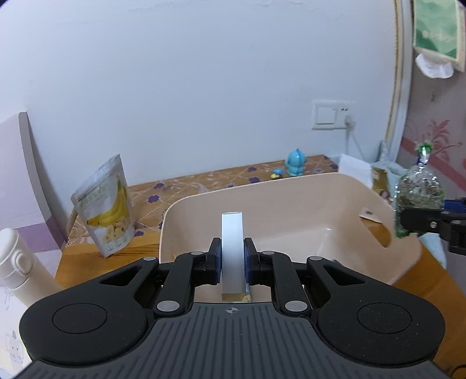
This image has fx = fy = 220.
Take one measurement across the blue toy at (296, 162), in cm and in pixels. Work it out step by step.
Real size ≈ 4.7 cm
Endpoints: (286, 160), (304, 164)
Size in the image = sqrt((304 - 286)^2 + (164 - 160)^2) = 18 px
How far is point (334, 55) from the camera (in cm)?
48.4
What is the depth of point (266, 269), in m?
0.097
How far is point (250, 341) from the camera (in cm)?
4.6
